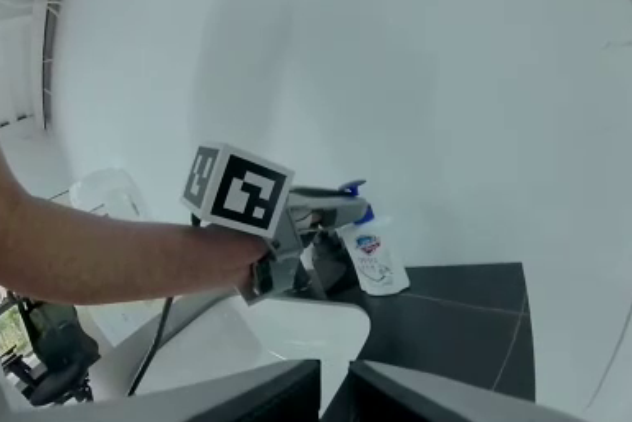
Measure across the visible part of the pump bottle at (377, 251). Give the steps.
Real size: about 5.9 cm
Edges: (353, 261), (392, 246)
Size in the image = sqrt((392 - 353)^2 + (261 - 246)^2) = 42 px
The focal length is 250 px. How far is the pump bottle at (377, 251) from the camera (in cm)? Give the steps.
Distance from the camera = focal length * real size / size in the image = 250 * 5.9 / 42 = 35.1 cm
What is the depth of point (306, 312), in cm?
43.2
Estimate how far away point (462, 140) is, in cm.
29.9
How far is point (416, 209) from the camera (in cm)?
37.3
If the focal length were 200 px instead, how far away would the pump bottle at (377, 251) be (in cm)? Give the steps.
Distance from the camera = focal length * real size / size in the image = 200 * 5.9 / 42 = 28.1 cm
